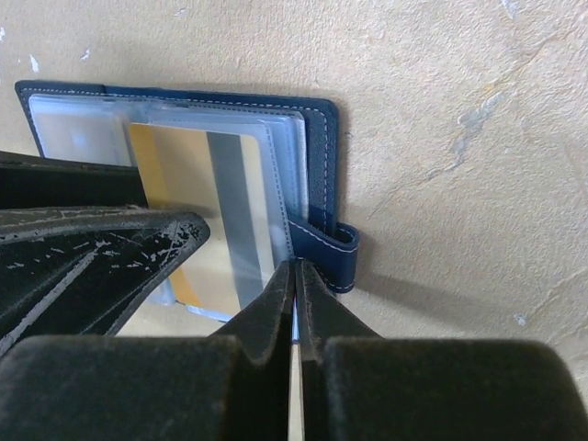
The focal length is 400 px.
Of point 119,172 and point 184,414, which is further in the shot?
point 119,172

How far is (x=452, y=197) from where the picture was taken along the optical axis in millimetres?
118

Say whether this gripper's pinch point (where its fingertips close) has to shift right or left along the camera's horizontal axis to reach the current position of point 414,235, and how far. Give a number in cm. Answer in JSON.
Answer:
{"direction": "right", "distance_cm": 3.9}

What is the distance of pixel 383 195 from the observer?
12.8 centimetres

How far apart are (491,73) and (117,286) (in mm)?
122

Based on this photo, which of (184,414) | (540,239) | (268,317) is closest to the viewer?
(184,414)

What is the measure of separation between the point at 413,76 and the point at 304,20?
0.04m

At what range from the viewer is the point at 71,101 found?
0.547 feet

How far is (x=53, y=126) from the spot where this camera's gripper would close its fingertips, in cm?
12.3

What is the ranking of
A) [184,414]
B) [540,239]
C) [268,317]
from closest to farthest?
[184,414] → [268,317] → [540,239]

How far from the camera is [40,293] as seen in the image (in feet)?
0.36

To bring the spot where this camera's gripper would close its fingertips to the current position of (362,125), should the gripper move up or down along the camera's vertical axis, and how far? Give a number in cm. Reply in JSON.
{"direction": "up", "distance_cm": 4.7}

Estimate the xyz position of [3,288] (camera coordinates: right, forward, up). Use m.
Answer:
(-0.076, 0.103, -0.018)

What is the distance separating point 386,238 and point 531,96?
0.06 meters

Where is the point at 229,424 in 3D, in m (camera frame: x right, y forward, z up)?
(-0.005, 0.033, -0.017)

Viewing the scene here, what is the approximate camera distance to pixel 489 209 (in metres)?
0.12

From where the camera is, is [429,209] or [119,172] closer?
[429,209]

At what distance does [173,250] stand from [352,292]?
0.07 m

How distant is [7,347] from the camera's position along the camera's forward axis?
4.19 inches

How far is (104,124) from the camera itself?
16.1 cm

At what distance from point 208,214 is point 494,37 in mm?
104

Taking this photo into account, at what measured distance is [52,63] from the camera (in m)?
0.18

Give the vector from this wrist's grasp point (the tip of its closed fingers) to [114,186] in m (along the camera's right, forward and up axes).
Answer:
(-0.069, 0.002, 0.031)

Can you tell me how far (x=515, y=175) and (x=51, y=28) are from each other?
18.5 cm

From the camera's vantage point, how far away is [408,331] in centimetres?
14.6

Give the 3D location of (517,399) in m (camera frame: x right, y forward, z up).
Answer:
(0.018, 0.030, -0.014)
